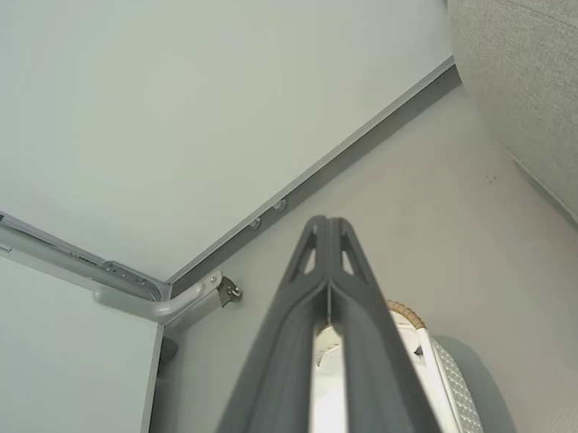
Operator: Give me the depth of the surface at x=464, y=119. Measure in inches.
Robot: Depth: 26.4 in.
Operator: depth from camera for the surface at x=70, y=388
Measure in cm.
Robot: I'd say 70.4 cm.
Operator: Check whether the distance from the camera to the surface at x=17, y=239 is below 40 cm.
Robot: no
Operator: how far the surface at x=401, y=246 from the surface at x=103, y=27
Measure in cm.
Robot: Looks like 62.3 cm.
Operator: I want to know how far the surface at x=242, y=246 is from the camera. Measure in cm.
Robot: 100.9 cm or so.
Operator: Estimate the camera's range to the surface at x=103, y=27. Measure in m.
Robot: About 0.596 m from the camera.
